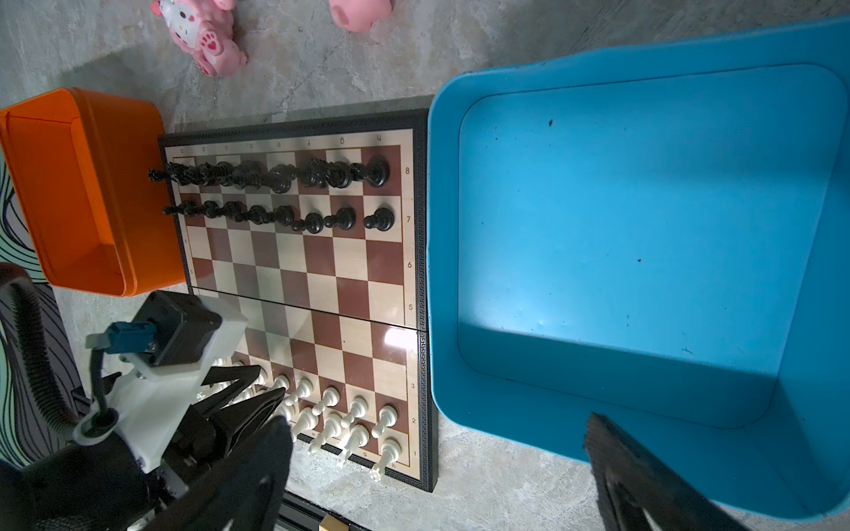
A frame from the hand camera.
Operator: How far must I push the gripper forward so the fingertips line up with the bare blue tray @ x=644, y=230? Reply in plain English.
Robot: In the pointing direction, the distance still to close between the jaws and the bare blue tray @ x=644, y=230 is 3.9 in.
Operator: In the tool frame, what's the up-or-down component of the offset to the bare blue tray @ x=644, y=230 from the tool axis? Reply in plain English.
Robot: On the wrist cam picture, the bare blue tray @ x=644, y=230 is away from where the fingers aim, vertically, by 1.0 in up.
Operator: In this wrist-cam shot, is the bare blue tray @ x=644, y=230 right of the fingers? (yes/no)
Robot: Yes.
